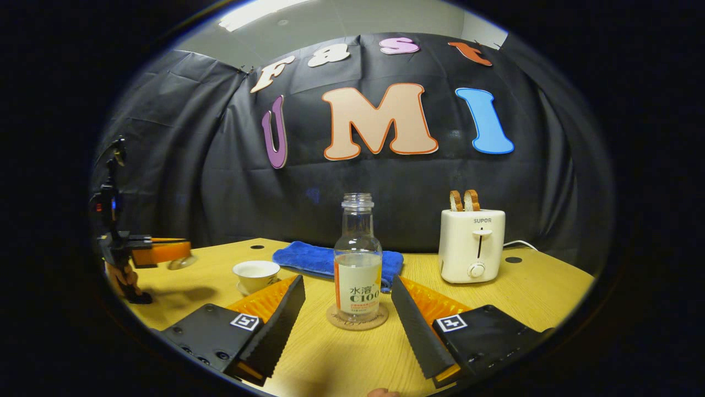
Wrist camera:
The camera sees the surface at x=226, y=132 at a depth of 28.1 in.
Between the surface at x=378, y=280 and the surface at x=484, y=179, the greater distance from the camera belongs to the surface at x=484, y=179.
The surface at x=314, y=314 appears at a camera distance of 9.2 in.
